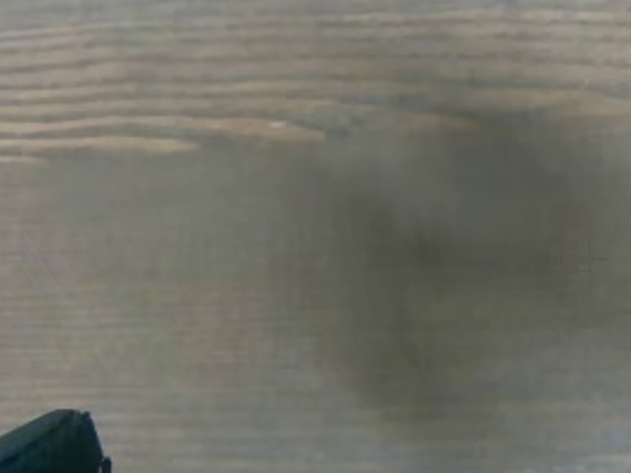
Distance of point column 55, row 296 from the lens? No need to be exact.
0.37m
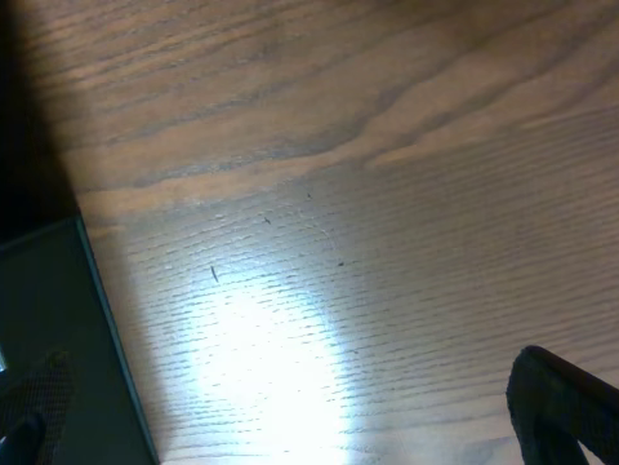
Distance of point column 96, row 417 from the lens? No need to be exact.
0.22m
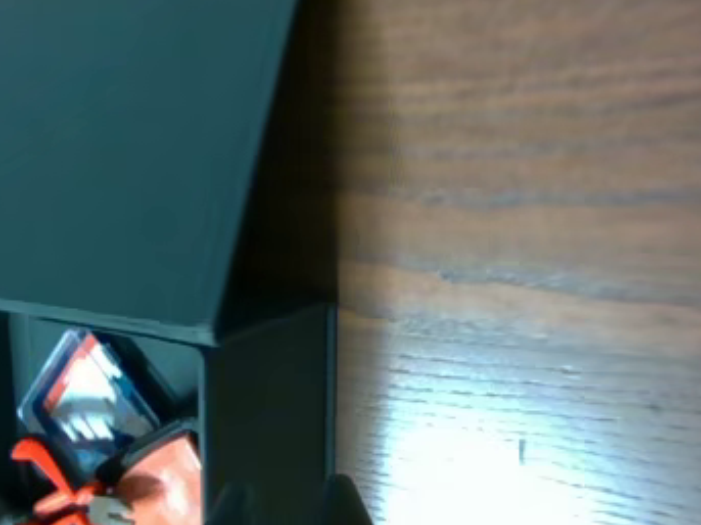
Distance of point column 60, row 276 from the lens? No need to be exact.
0.21m
